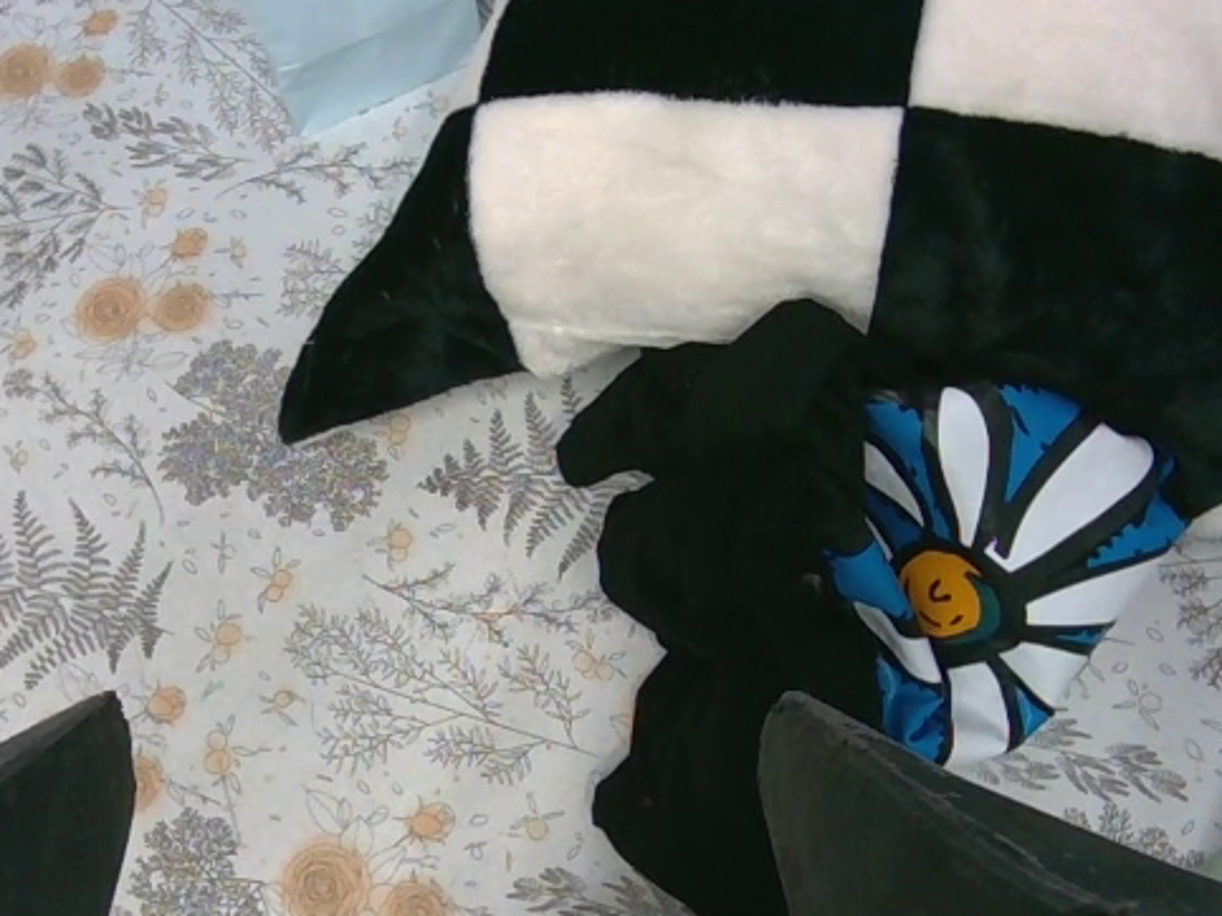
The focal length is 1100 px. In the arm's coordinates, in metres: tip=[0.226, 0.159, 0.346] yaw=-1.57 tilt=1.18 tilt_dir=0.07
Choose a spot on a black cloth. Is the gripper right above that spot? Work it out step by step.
Black cloth: at (747, 646)
Spot straight below the gripper: (593, 852)
Error right in the image ≈ 0.068 m
Error up in the image ≈ 0.076 m
Image right, in the arm's axes = (cos(yaw), sin(yaw)) = (cos(-1.57), sin(-1.57)) = (0.001, -1.000)
Image up, in the arm's axes = (-sin(yaw), cos(yaw)) = (1.000, 0.001)
Move = error right × image right + error up × image up = 0.068 × (0.001, -1.000) + 0.076 × (1.000, 0.001) = (0.076, -0.068) m
Target = tip + move = (0.226, 0.159) + (0.076, -0.068) = (0.302, 0.091) m
Length of the move = √(0.076² + (-0.068)²) = 0.102 m
Lined up (within 0.02 m)? 0.102 ≥ 0.02, so no
